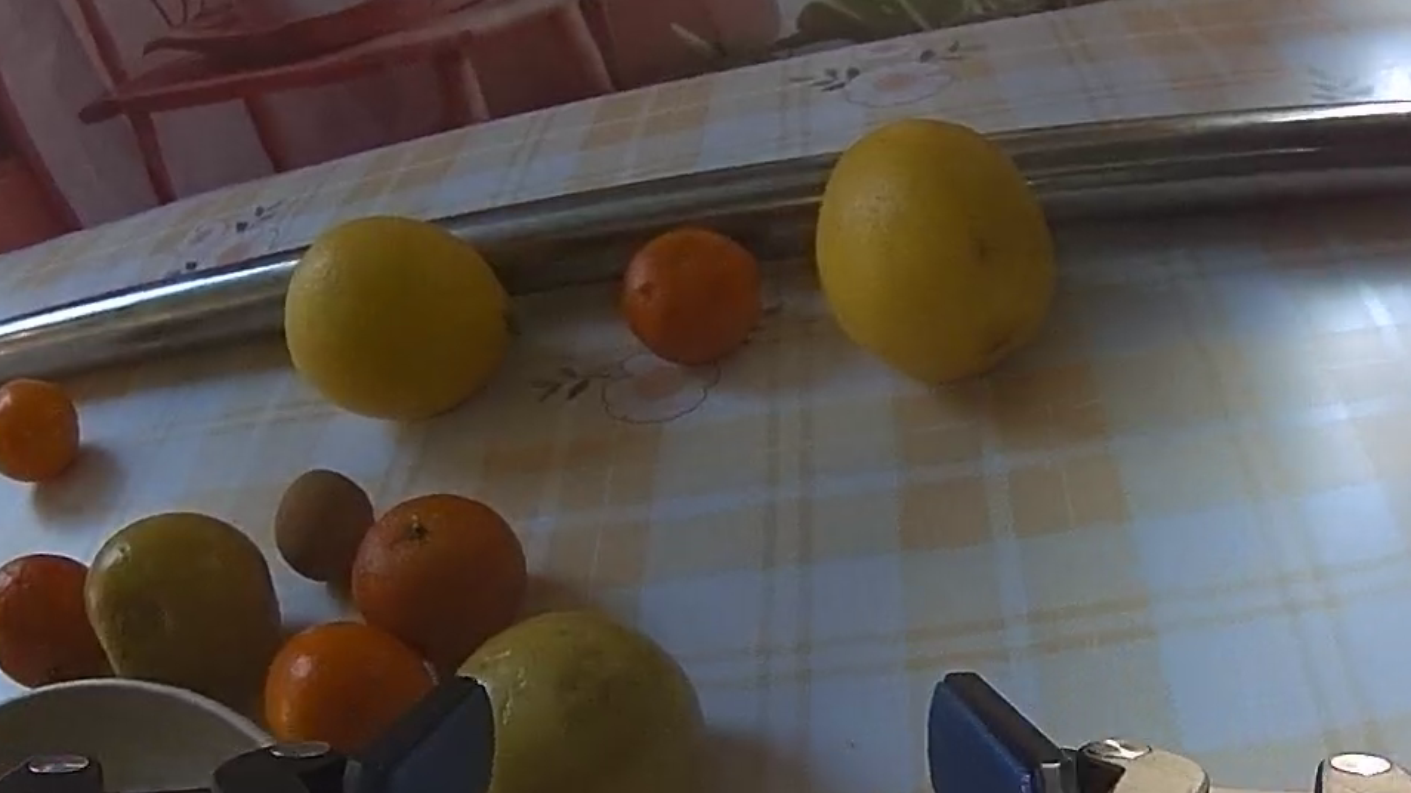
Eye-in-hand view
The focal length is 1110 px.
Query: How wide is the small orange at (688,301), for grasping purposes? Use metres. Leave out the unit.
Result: 0.035
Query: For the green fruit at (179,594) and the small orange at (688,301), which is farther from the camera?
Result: small orange
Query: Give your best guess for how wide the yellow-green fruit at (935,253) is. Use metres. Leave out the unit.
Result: 0.052
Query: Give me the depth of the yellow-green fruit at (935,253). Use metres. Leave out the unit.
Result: 0.227
